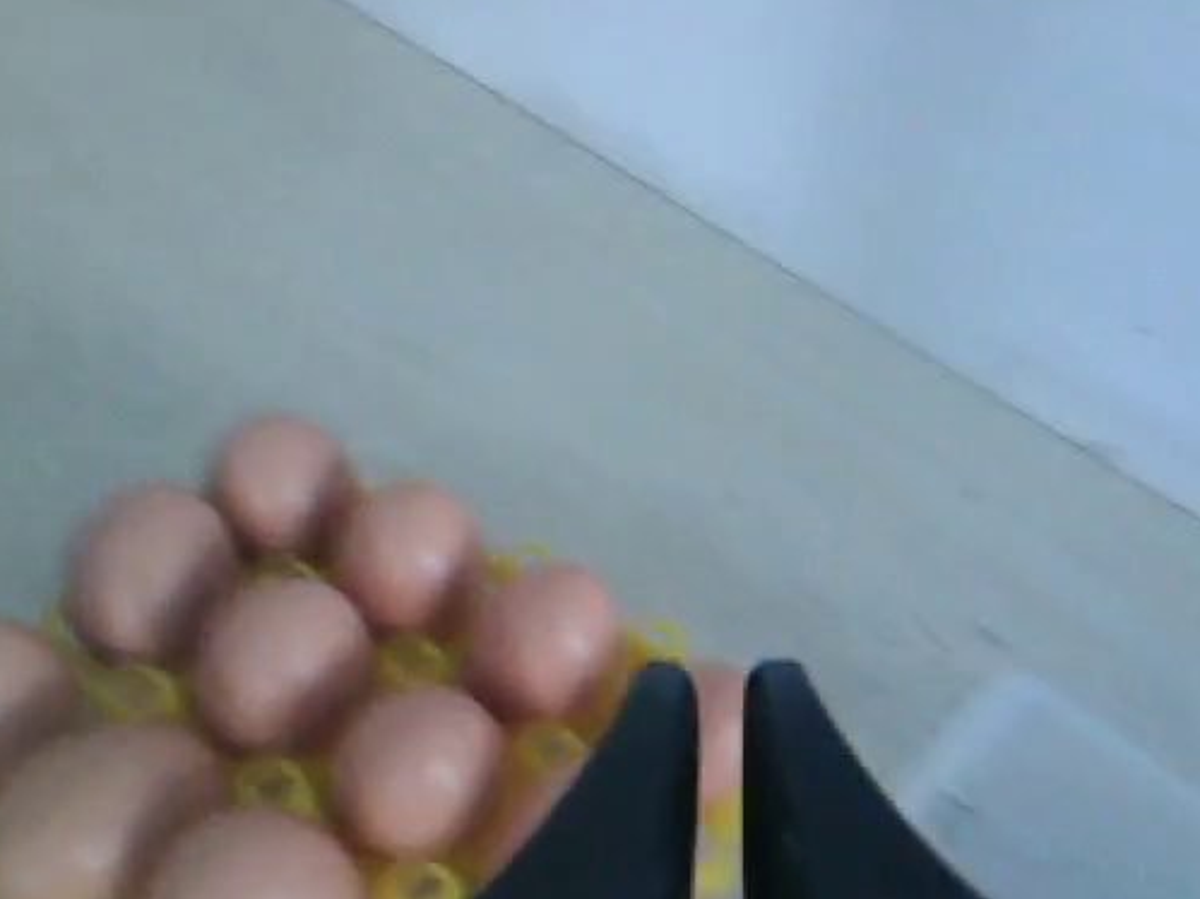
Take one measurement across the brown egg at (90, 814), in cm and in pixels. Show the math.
True span ≈ 3.7 cm
Edges: (29, 757), (146, 868)
Span in pixels = √((146 − 29)² + (868 − 757)²) = 161 px
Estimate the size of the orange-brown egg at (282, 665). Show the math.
True span ≈ 4.3 cm
Edges: (282, 580), (282, 751)
Span in pixels = 751 − 580 = 171 px
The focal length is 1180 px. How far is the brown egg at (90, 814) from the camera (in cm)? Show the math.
Depth = focal length × true span / span in pixels = 1180 × 3.7 / 161 = 27.1 cm
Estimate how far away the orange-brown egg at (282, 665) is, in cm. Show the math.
Depth = focal length × true span / span in pixels = 1180 × 4.3 / 171 = 29.7 cm
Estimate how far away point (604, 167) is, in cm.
60.4
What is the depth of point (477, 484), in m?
0.44
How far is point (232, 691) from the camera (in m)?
0.30
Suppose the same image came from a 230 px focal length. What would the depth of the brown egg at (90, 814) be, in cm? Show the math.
Depth = focal length × true span / span in pixels = 230 × 3.7 / 161 = 5.3 cm
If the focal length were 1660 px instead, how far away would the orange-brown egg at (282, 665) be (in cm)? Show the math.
Depth = focal length × true span / span in pixels = 1660 × 4.3 / 171 = 41.7 cm
